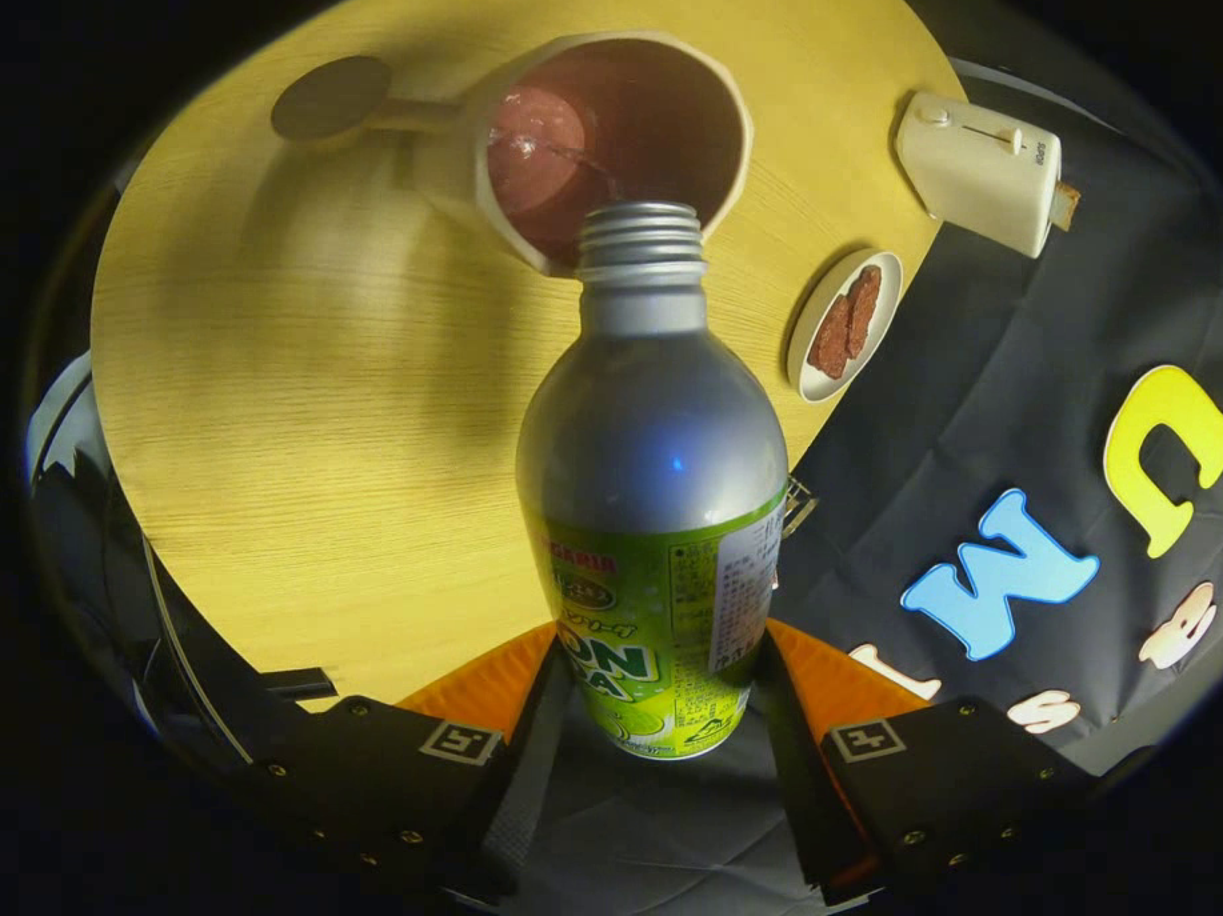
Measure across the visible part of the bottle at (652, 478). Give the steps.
True size ≈ 5.6 cm
Edge pixels: (517, 462), (783, 495)
Size in pixels = √((783 - 517)² + (495 - 462)²) = 268 px
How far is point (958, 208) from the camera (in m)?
0.313
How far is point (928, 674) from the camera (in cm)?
63.9
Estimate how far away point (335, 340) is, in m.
0.161
